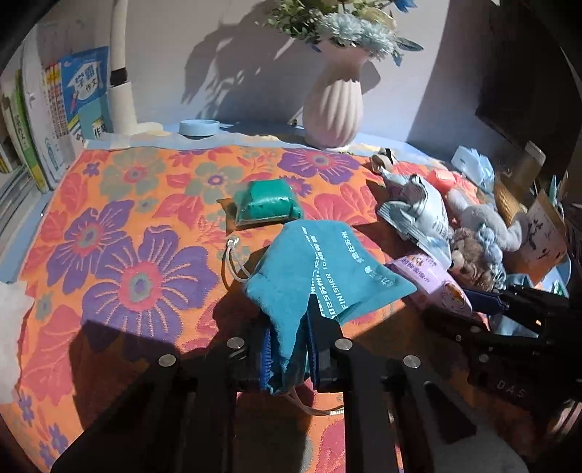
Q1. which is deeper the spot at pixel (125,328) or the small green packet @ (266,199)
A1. small green packet @ (266,199)

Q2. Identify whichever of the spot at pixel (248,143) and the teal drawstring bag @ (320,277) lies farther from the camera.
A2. spot at pixel (248,143)

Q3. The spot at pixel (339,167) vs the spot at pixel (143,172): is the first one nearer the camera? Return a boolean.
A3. false

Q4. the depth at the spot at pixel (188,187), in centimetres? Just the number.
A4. 21.0

